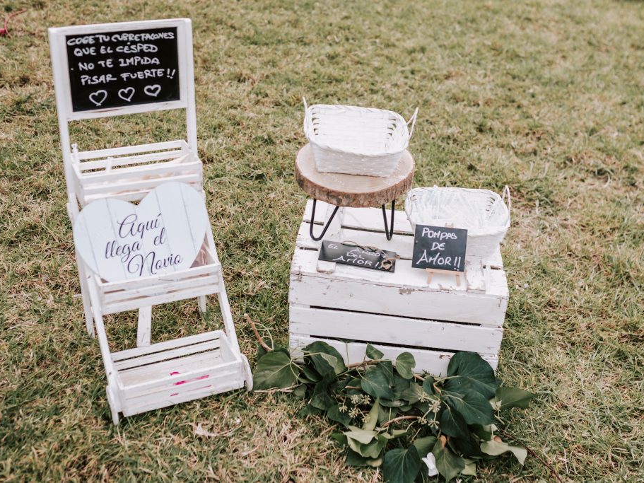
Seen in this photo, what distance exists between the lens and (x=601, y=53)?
590 centimetres

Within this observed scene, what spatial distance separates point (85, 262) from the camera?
7.27 feet

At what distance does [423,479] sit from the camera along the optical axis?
91.0 inches

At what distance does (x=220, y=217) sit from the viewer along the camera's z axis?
11.5 ft

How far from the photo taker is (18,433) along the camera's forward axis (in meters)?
2.25

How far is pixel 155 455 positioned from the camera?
7.43ft

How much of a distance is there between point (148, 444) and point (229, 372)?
1.32 feet

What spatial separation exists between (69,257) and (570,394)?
249 centimetres

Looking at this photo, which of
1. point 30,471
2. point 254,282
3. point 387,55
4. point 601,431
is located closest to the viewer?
point 30,471

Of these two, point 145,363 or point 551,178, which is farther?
point 551,178

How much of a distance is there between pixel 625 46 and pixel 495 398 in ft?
16.3

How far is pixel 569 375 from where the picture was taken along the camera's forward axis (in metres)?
2.81

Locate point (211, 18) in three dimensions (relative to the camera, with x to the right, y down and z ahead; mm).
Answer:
(-983, -1977, 5383)

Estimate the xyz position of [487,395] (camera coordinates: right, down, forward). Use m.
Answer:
(0.66, 0.62, 2.47)

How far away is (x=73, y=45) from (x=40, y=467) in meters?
1.48

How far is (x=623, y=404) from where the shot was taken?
2682mm

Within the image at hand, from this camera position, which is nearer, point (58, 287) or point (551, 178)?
point (58, 287)

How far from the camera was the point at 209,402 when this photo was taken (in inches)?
97.9

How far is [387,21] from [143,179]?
4.13 meters

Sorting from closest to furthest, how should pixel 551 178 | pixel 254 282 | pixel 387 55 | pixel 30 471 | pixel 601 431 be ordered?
pixel 30 471 < pixel 601 431 < pixel 254 282 < pixel 551 178 < pixel 387 55

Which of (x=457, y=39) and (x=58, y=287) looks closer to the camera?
(x=58, y=287)

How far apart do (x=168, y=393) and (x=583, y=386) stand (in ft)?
5.95

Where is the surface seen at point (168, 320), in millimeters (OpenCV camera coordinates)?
(-719, 371, 2845)
